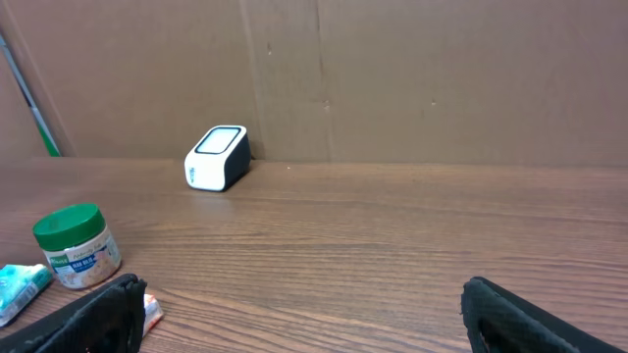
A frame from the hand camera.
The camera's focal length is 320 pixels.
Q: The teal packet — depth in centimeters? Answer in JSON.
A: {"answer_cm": 36.7}
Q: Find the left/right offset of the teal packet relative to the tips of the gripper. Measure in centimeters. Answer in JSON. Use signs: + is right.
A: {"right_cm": -33.4}
